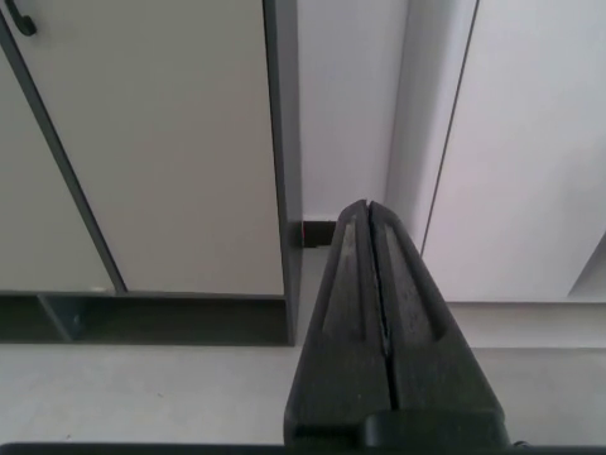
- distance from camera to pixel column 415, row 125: 55.5 centimetres
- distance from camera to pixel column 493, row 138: 47.6 centimetres
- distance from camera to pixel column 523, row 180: 51.4 centimetres
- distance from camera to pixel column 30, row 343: 78.0 centimetres
